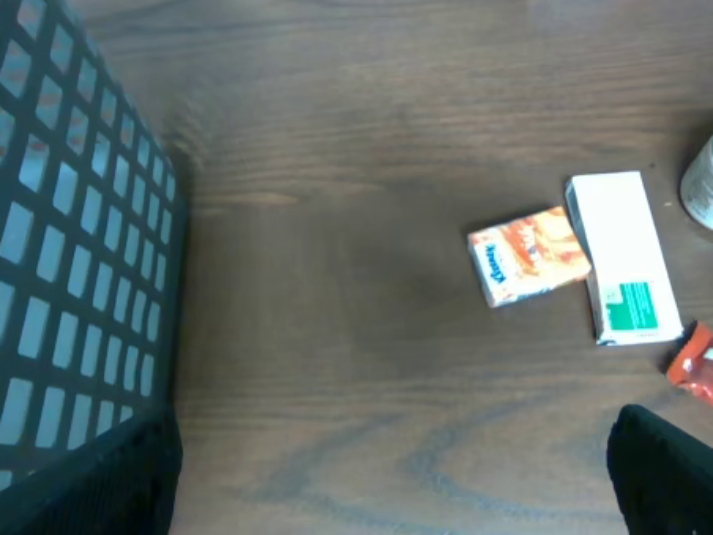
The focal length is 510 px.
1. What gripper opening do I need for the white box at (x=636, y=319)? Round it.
~0.05m.
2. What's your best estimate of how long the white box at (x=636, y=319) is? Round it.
~0.12m.
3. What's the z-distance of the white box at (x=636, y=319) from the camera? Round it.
~0.34m.
